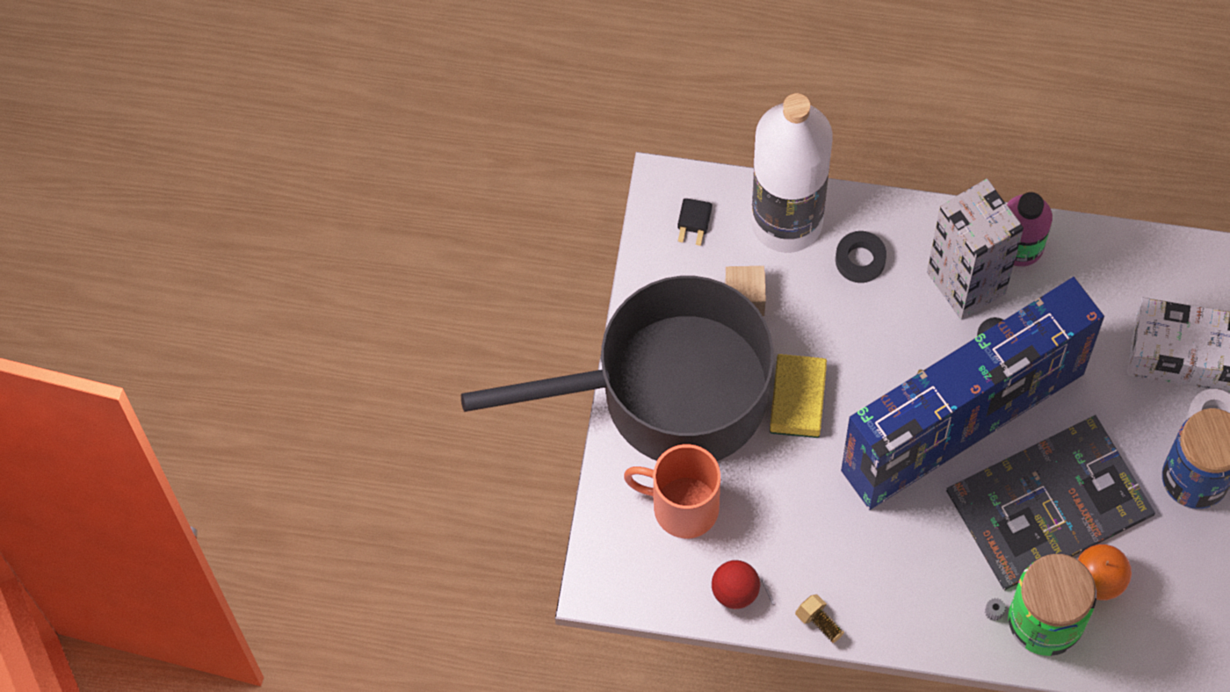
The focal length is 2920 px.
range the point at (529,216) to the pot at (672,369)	106 cm
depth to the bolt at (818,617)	336 cm
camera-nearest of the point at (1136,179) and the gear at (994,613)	the gear at (994,613)
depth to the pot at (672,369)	349 cm
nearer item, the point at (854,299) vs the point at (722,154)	the point at (854,299)
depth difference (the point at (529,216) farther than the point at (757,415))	109 cm
